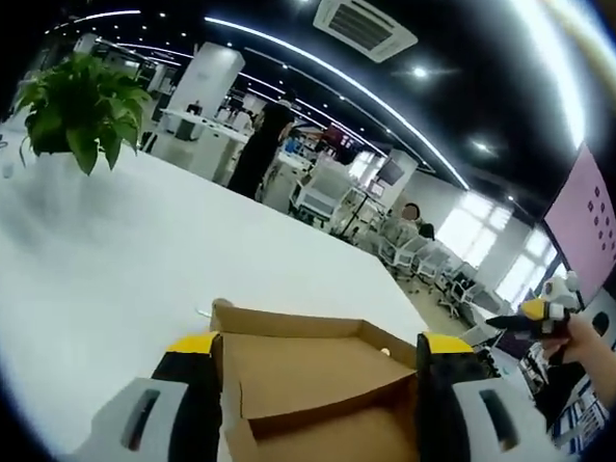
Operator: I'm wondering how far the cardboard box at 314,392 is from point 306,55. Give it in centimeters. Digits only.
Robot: 427
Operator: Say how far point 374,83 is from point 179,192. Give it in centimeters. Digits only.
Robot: 384
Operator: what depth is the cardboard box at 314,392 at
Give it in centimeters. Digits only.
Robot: 19
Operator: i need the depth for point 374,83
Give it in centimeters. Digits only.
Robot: 308
